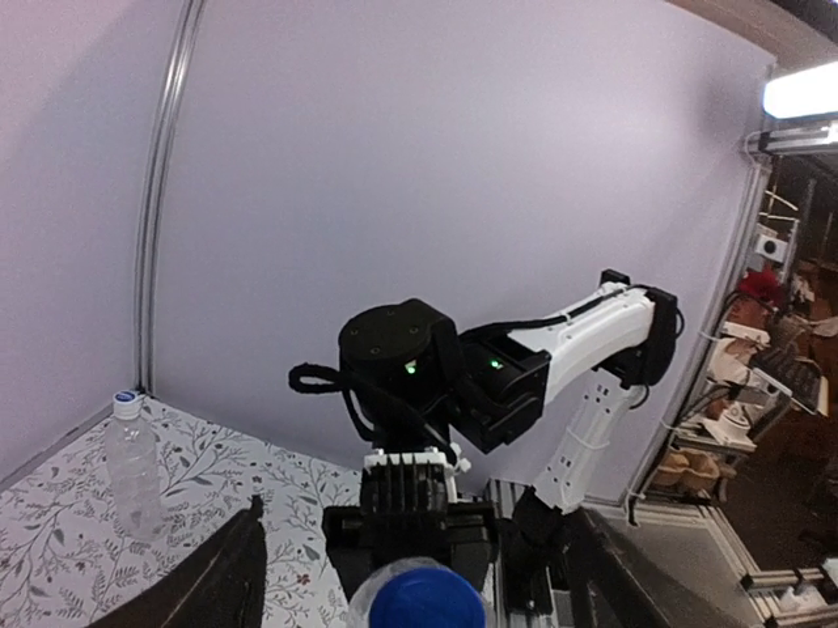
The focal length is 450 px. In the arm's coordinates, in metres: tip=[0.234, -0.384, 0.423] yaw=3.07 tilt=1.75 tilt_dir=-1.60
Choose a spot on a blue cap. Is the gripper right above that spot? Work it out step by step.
Blue cap: pixel (426, 595)
Where the gripper would land: (399, 580)
Offset right in the image ≈ 0.007 m
Offset up in the image ≈ -0.003 m
Image right, in the arm's axes = (cos(yaw), sin(yaw)) = (cos(3.07), sin(3.07)) = (-0.997, 0.072)
Image up, in the arm's axes = (-sin(yaw), cos(yaw)) = (-0.072, -0.997)
Move = offset right × image right + offset up × image up = 0.007 × (-0.997, 0.072) + (-0.003) × (-0.072, -0.997) = (-0.007, 0.003) m
Target = tip + move = (0.234, -0.384) + (-0.007, 0.003) = (0.227, -0.381) m
Length of the move = √((-0.007)² + 0.003²) = 0.008 m
Lined up (within 0.02 m)? 0.008 < 0.02, so yes
